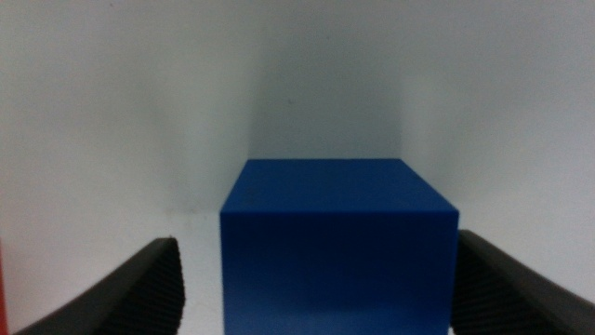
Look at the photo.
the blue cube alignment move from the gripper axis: 0.004 metres to the right, 0.021 metres up
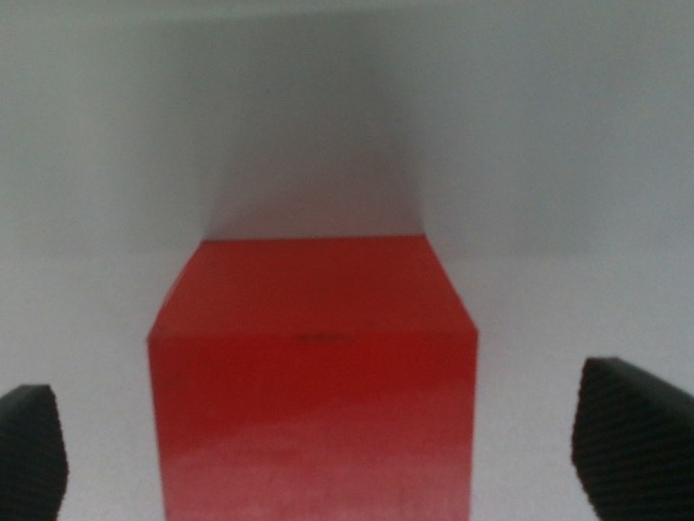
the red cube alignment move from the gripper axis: 0.001 metres to the left, 0.018 metres up
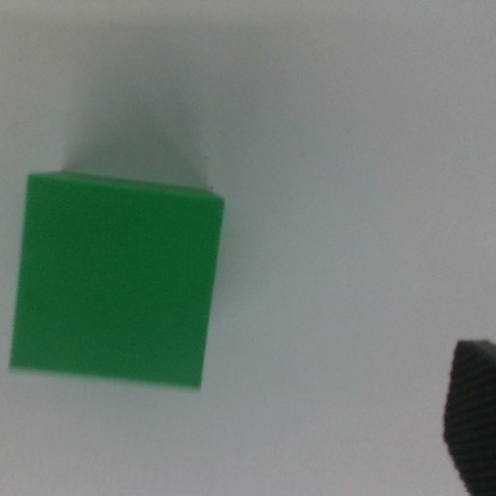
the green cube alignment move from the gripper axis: 0.019 metres to the left, 0.006 metres up
